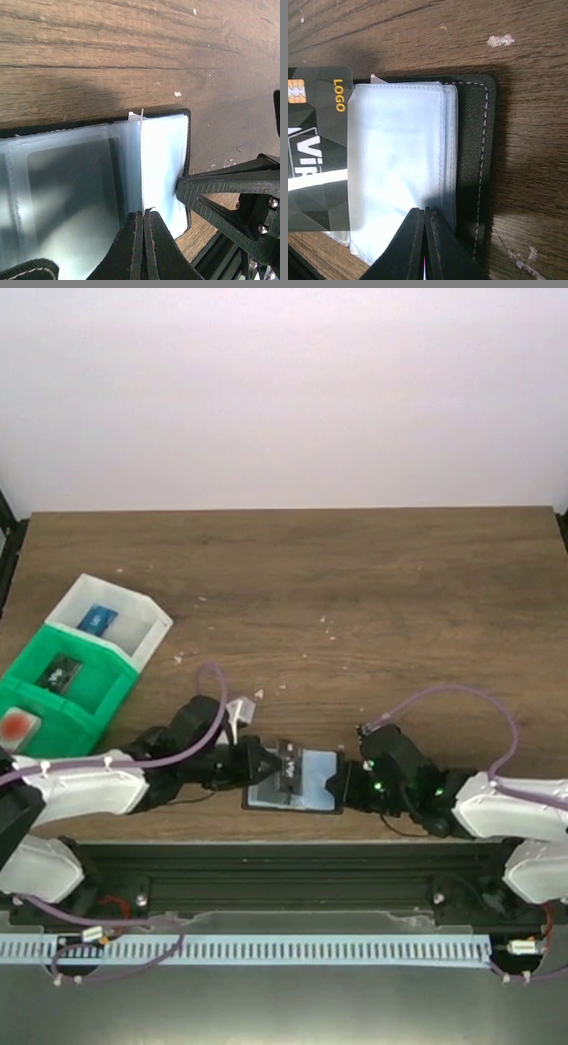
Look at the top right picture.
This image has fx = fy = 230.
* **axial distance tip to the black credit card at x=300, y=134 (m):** 0.03
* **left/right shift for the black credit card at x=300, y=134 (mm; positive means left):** 61
